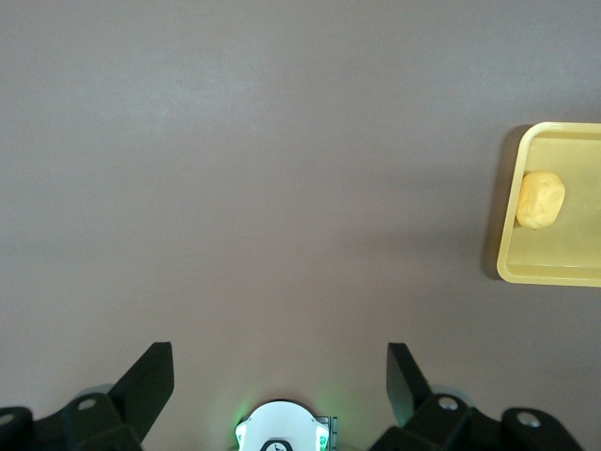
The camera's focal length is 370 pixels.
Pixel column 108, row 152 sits 24.3 inches from the camera.
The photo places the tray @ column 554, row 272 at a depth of 24.5 inches.
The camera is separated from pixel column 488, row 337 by 26.2 inches.
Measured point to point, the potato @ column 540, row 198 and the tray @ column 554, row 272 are 6.0 inches apart.
